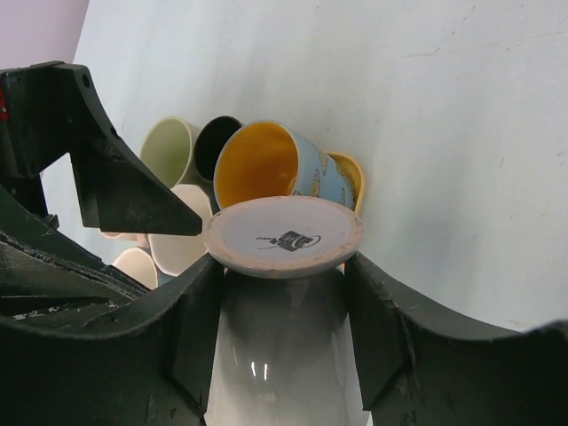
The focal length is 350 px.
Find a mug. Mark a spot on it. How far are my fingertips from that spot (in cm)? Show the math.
Where the fingertips would meet: pixel (285, 255), depth ≈ 14.9 cm
Mug: pixel (267, 160), depth ≈ 32.3 cm
Ahead = object depth − fingertip depth = 32.3 − 14.9 = 17.4 cm
Right of the fingertips ≈ -1.8 cm
Down from the fingertips ≈ -6.8 cm
Total distance = √(ahead² + right² + down²) = √(17.4² + (-1.8)² + (-6.8)²) = 18.8 cm
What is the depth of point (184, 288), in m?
0.097
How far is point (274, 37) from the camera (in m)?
0.439
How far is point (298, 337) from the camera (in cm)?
12.0
